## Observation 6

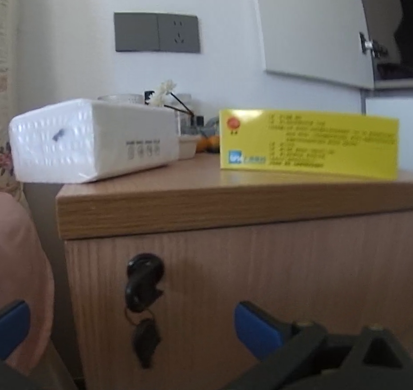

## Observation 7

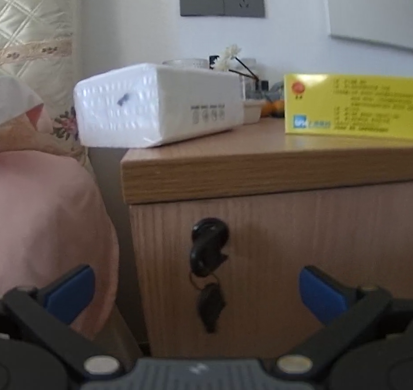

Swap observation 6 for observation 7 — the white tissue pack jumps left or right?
right
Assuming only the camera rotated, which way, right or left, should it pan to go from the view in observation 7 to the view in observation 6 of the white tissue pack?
right
